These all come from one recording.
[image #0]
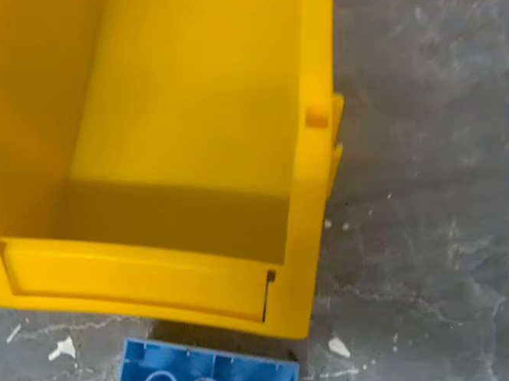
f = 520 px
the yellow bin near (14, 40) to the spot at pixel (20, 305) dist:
8.8 cm
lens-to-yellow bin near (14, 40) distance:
18.6 cm
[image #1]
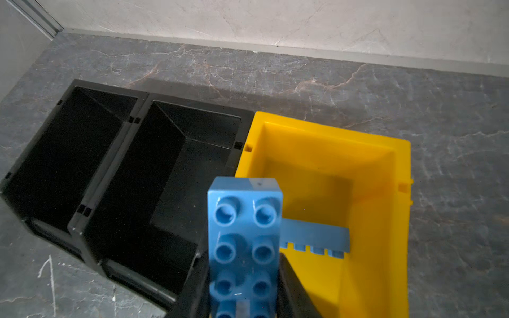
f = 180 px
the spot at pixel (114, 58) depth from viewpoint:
35.9 cm
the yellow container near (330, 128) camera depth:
14.3 cm
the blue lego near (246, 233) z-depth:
7.6 cm
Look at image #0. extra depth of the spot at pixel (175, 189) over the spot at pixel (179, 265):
4.7 cm
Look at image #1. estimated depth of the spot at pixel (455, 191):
18.1 cm
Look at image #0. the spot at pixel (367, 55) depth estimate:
23.5 cm
